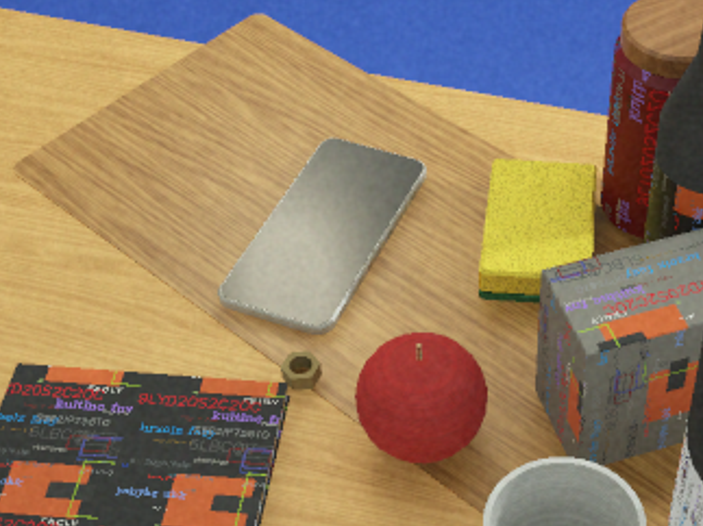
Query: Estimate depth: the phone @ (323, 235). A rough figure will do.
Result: 0.84 meters
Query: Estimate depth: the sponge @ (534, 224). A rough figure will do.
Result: 0.81 meters
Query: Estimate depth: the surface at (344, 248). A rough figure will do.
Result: 0.83 meters
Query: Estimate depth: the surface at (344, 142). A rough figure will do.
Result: 0.90 meters
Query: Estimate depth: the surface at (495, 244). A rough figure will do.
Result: 0.81 meters
